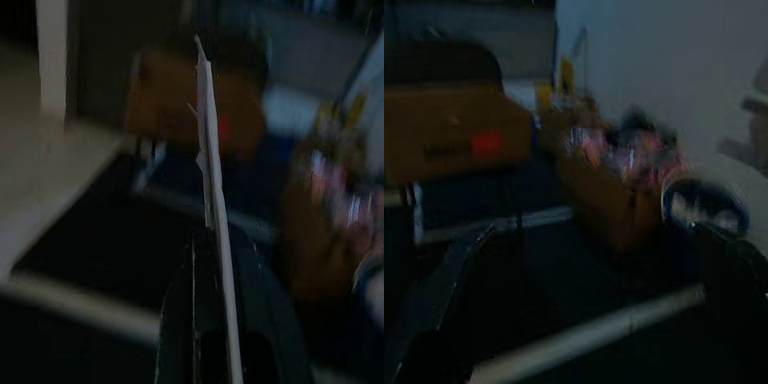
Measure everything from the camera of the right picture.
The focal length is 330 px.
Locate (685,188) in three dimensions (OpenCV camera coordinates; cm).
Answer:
(39.5, -1.3, 117.7)

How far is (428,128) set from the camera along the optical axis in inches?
33.43

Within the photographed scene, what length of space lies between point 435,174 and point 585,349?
64.4cm

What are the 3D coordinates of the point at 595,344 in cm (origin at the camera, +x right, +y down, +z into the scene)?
(5.6, 43.0, 91.4)

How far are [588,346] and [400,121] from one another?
913 mm

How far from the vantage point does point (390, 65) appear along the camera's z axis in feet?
3.504

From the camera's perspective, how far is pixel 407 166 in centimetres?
86.8

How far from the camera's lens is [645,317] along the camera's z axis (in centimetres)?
99.5

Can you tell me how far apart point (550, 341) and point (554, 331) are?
3.1 cm

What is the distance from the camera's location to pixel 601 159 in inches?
48.23

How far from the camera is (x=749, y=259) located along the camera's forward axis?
0.085m

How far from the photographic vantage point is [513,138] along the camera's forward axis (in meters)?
1.001

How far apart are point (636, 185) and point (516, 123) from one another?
45.9cm

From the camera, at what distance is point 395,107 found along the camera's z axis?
1.027 metres

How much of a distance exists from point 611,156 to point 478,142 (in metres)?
0.530

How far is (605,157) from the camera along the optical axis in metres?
1.239

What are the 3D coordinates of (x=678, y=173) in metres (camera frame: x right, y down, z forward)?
(0.372, -0.065, 1.175)

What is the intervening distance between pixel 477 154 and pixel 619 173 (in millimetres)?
503
